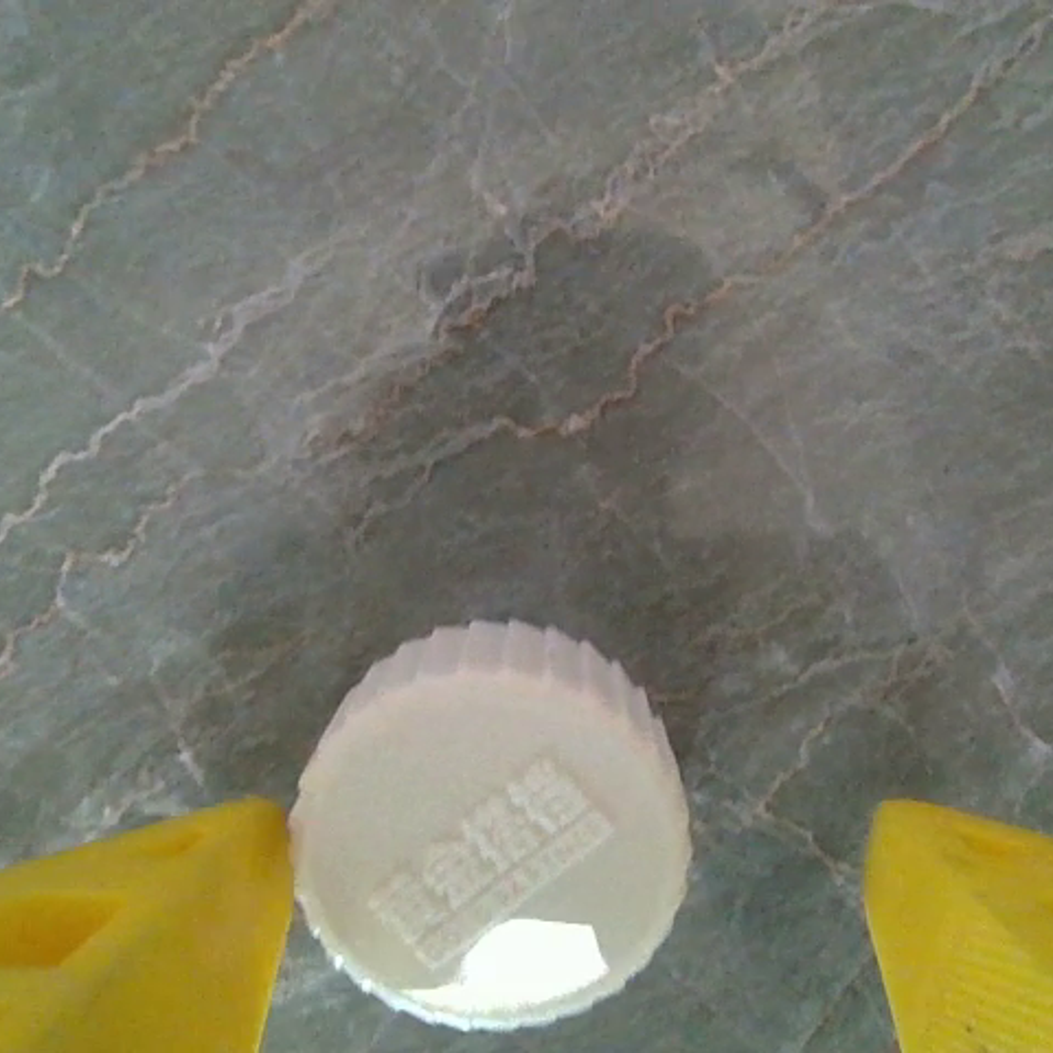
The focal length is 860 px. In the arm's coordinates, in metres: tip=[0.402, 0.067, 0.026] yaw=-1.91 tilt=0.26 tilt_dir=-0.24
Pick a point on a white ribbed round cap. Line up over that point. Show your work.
White ribbed round cap: at (494, 852)
Spot straight below the gripper: (578, 841)
Offset right in the picture ≈ -0.009 m
Offset up in the picture ≈ 0.003 m
Picture right, in the arm's axes = (cos(yaw), sin(yaw)) = (cos(-1.91), sin(-1.91)) = (-0.333, -0.943)
Picture up, in the arm's axes = (-sin(yaw), cos(yaw)) = (0.943, -0.333)
Move = offset right × picture right + offset up × picture up = -0.009 × (-0.333, -0.943) + 0.003 × (0.943, -0.333) = (0.006, 0.007) m
Goal = tip + move = (0.402, 0.067) + (0.006, 0.007) = (0.408, 0.074) m
Distance to move = √(0.006² + 0.007²) = 0.009 m
Lined up already (within 0.02 m)? 0.009 < 0.02, so yes
